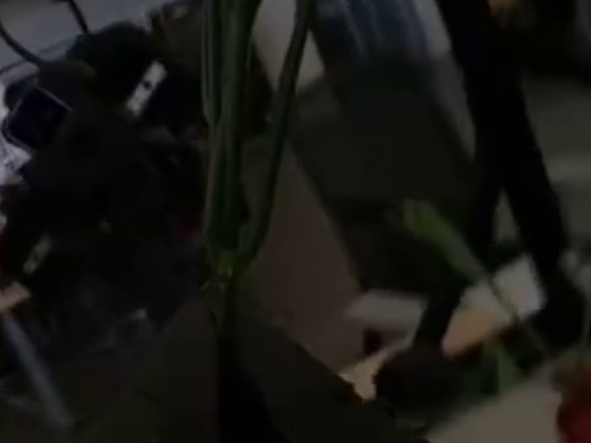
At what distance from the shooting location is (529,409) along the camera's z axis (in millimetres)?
682

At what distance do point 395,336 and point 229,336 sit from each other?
1.201 meters

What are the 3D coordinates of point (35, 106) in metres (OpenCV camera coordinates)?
(-0.172, -0.077, 0.412)

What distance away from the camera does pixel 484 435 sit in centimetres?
66.8

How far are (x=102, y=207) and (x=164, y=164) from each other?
0.216 feet

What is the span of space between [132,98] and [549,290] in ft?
1.728

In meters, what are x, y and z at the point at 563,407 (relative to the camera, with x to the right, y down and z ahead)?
(0.200, 0.143, 0.544)

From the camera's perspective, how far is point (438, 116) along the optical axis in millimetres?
1714

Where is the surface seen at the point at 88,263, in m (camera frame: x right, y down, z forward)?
(-0.142, 0.029, 0.431)

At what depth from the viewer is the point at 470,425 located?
68.8 centimetres

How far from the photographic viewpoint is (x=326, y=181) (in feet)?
4.861

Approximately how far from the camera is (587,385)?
1.711ft

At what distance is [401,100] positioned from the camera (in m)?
1.653

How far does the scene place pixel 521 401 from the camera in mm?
698

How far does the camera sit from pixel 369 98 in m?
1.597

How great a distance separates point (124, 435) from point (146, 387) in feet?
0.038

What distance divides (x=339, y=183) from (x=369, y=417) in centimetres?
143.4
